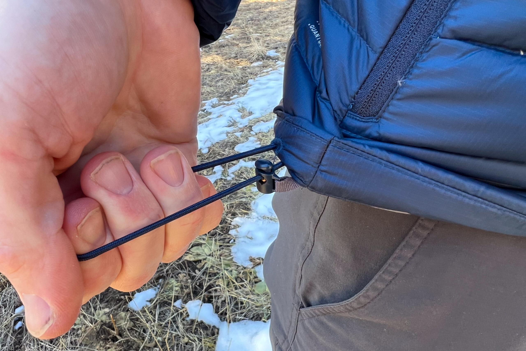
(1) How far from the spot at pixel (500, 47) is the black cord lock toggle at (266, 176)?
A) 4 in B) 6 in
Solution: A)
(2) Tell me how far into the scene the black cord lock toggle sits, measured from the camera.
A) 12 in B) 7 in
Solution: B)
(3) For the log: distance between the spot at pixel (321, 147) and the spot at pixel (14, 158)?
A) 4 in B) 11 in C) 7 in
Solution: A)
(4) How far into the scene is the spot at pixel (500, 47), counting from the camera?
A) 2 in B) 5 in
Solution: B)
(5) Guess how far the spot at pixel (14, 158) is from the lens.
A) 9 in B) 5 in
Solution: B)
